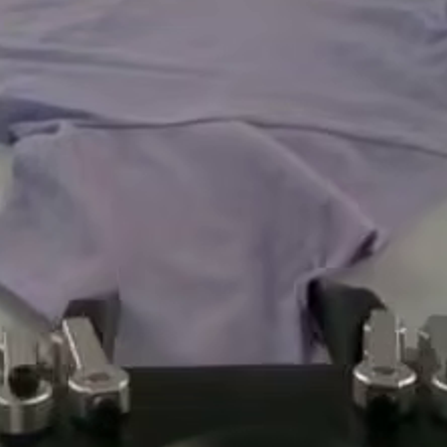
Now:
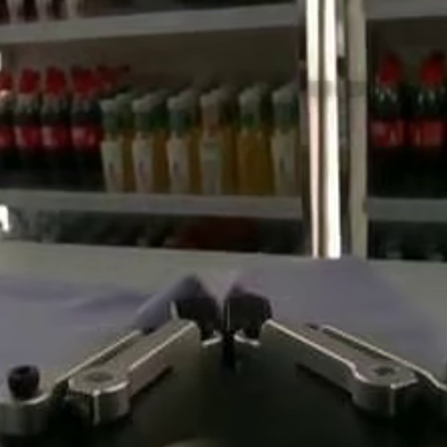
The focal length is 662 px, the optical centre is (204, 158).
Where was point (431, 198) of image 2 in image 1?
out of view
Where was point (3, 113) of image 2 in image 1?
out of view
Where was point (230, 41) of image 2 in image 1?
out of view
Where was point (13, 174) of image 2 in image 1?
out of view
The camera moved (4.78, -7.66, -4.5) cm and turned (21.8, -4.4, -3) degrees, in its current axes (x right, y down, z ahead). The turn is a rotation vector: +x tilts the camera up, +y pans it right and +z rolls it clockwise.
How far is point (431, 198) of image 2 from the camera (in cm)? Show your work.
Same point in image 1: out of view, so can't triangulate
Depth by eye ≈ 114.6 cm
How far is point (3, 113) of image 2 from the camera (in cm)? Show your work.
Same point in image 1: out of view, so can't triangulate
Depth by eye ≈ 142.9 cm
